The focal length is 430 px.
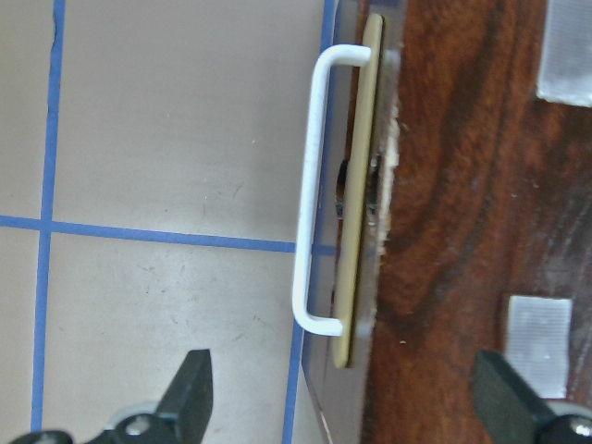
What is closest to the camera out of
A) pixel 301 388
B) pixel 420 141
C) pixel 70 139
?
pixel 420 141

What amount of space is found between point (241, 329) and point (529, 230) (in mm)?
270

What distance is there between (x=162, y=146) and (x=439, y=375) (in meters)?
0.294

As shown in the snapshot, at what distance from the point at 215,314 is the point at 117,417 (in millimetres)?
129

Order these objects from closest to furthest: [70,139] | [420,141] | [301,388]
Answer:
[420,141] → [70,139] → [301,388]

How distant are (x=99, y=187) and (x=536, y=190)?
33.9 centimetres

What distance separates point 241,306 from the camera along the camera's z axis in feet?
1.325

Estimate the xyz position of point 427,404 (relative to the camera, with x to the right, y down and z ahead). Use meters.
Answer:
(0.067, 0.093, 0.221)

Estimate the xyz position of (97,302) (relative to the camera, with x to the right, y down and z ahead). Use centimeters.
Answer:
(-18.1, 7.1, 38.7)

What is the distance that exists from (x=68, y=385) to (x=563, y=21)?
0.459m

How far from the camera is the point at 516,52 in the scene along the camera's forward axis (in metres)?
0.214

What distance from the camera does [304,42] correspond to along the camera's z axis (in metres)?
0.395

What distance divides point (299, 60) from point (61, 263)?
0.282 m

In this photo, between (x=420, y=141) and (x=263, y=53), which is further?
(x=263, y=53)

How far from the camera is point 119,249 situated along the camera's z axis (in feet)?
1.267

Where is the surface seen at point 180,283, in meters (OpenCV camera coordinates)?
(-0.108, 0.055, 0.395)

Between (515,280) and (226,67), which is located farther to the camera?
(226,67)

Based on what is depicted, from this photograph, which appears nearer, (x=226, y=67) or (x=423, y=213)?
(x=423, y=213)

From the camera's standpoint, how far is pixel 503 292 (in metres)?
0.222

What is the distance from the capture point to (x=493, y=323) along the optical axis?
0.728ft

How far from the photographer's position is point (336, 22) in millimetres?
386

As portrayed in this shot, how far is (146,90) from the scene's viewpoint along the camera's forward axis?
0.380 metres

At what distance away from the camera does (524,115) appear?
217mm
